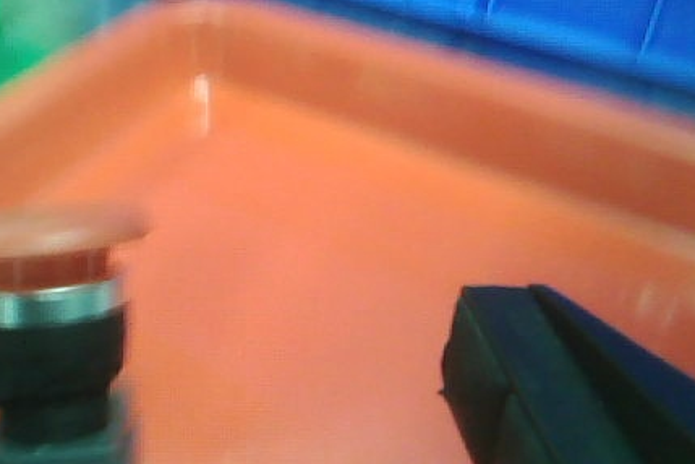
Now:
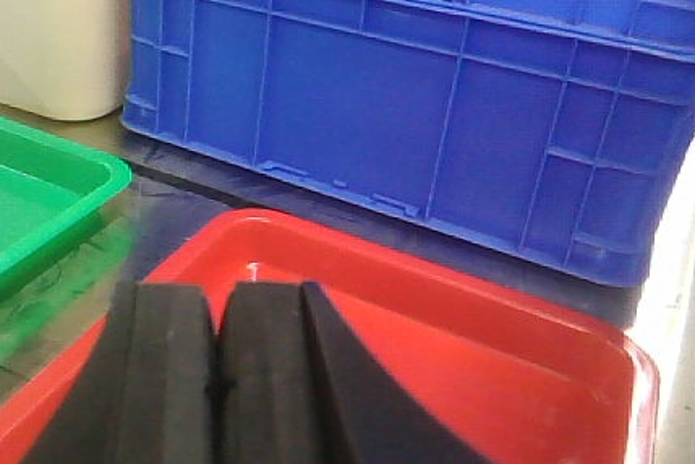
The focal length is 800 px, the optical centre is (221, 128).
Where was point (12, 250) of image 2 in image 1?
out of view
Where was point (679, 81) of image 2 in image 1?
out of view
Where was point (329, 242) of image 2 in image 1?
[321, 42]
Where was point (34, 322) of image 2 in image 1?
out of view
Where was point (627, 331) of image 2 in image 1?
out of view
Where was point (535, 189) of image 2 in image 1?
out of view
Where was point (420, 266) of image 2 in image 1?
[471, 75]
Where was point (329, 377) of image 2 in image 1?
on the gripper
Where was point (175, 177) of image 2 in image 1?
out of view
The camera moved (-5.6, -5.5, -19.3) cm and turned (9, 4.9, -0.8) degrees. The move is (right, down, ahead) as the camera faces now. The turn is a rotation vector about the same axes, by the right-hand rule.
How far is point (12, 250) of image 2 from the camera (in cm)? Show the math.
Match in image 1: out of view, so can't triangulate
Depth: about 47.4 cm
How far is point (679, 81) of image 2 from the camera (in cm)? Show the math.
Match in image 1: out of view, so can't triangulate
Depth: about 46.2 cm
